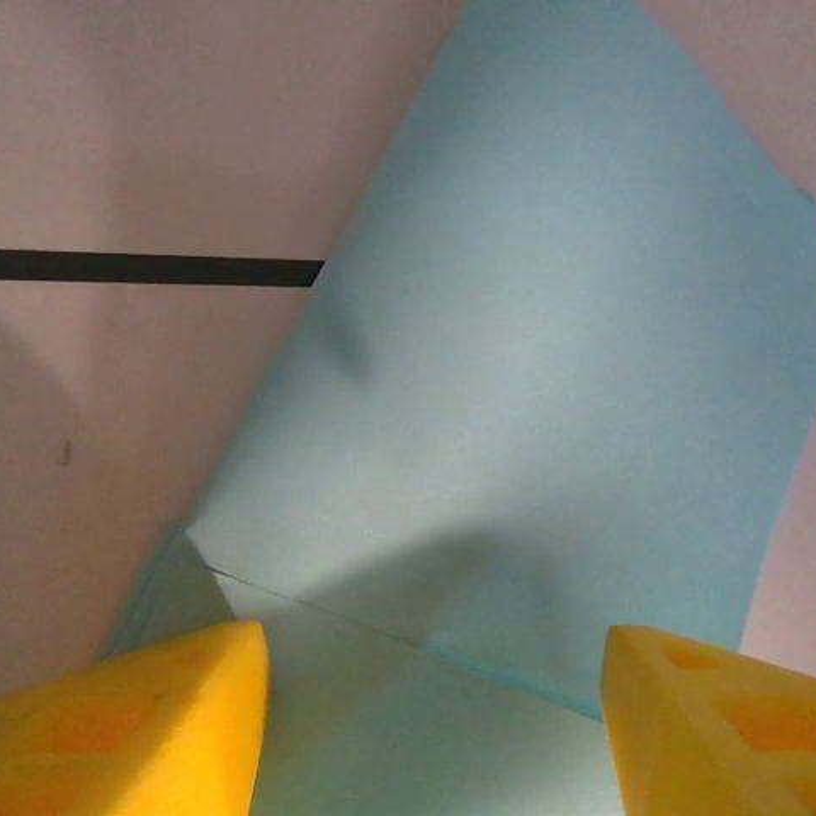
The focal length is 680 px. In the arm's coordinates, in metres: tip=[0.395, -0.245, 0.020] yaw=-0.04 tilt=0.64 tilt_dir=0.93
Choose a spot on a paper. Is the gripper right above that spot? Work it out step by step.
Paper: pixel (563, 391)
Going straight down, the gripper lands at: (405, 636)
Gap right in the image ≈ 0.028 m
Gap up in the image ≈ 0.039 m
Image right, in the arm's axes = (cos(yaw), sin(yaw)) = (cos(-0.04), sin(-0.04)) = (0.999, -0.040)
Image up, in the arm's axes = (-sin(yaw), cos(yaw)) = (0.040, 0.999)
Move = gap right × image right + gap up × image up = 0.028 × (0.999, -0.040) + 0.039 × (0.040, 0.999) = (0.030, 0.038) m
New position = tip + move = (0.395, -0.245) + (0.030, 0.038) = (0.425, -0.207) m
Distance to move = √(0.030² + 0.038²) = 0.048 m
Lined up (within 0.02 m)? 0.048 ≥ 0.02, so no
